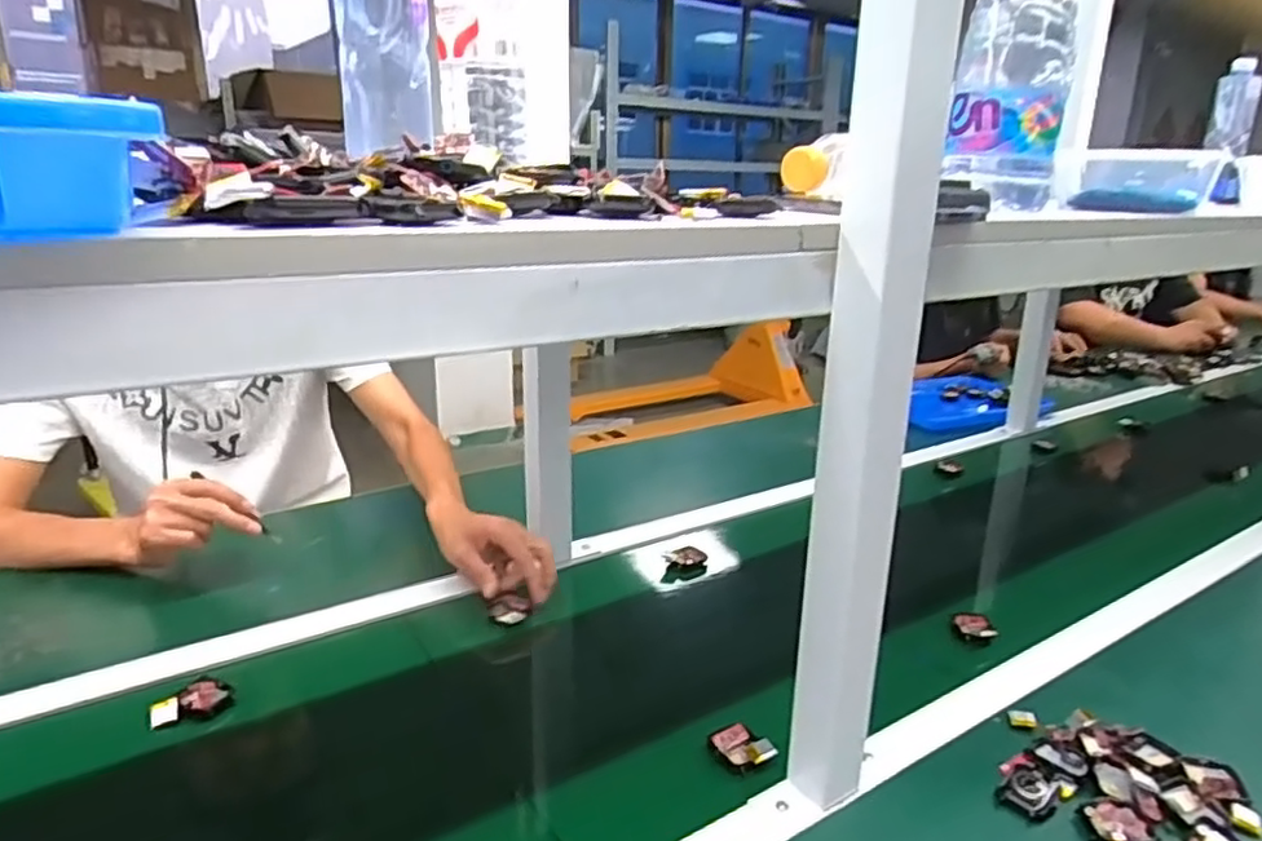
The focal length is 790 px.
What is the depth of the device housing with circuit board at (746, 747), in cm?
63.4
